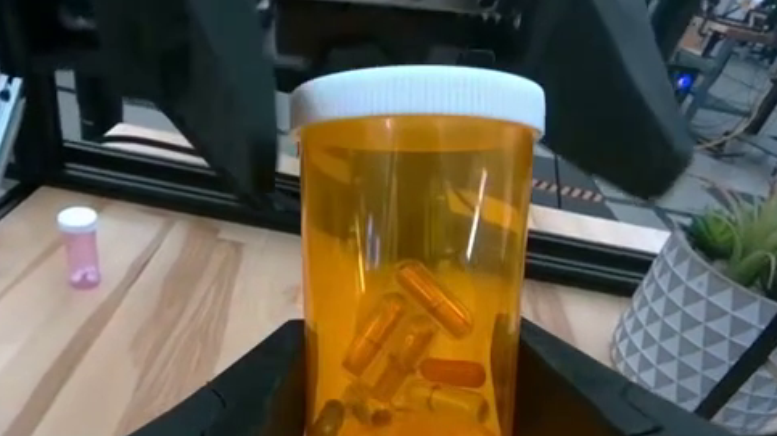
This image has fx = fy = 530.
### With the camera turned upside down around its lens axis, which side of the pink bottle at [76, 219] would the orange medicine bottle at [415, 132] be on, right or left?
Left

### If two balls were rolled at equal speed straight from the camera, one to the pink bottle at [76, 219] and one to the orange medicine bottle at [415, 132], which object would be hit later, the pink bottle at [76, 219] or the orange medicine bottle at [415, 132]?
The pink bottle

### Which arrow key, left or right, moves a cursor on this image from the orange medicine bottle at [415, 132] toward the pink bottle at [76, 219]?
Left

